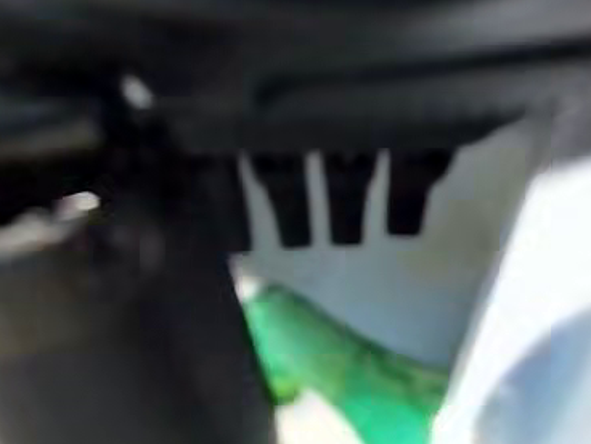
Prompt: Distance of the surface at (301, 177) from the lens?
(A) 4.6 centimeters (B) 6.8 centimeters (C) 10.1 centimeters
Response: C

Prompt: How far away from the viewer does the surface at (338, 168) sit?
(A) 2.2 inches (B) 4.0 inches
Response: B

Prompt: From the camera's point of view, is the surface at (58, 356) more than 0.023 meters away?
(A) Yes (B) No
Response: A

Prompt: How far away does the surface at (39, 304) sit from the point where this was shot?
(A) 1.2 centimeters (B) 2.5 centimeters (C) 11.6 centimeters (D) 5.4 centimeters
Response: D

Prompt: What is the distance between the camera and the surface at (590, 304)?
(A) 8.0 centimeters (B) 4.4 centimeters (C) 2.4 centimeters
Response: A

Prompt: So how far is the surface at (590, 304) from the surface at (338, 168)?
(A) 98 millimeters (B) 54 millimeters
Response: B

